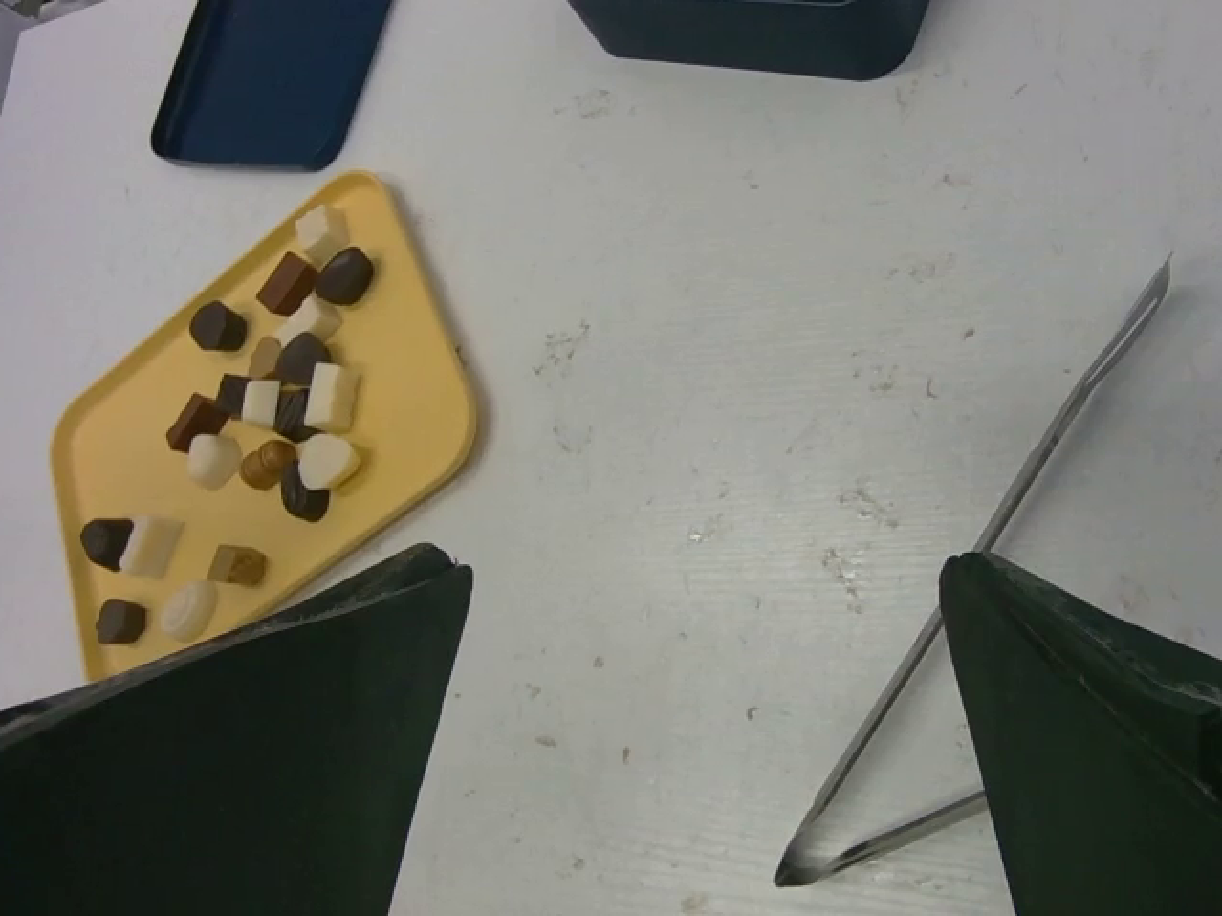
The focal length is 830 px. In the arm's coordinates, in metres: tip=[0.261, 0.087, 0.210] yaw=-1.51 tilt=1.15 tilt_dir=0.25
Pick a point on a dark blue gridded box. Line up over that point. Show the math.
Dark blue gridded box: pixel (844, 39)
Where the gripper would land: (907, 616)
Gap right in the image ≈ -0.009 m
Gap up in the image ≈ 0.254 m
Image right, in the arm's axes = (cos(yaw), sin(yaw)) = (cos(-1.51), sin(-1.51)) = (0.061, -0.998)
Image up, in the arm's axes = (-sin(yaw), cos(yaw)) = (0.998, 0.061)
Move = gap right × image right + gap up × image up = -0.009 × (0.061, -0.998) + 0.254 × (0.998, 0.061) = (0.253, 0.024) m
Goal = tip + move = (0.261, 0.087) + (0.253, 0.024) = (0.514, 0.111) m
Distance to move = √(0.253² + 0.024²) = 0.254 m
Lined up to begin with (within 0.02 m)? 0.254 ≥ 0.02, so no
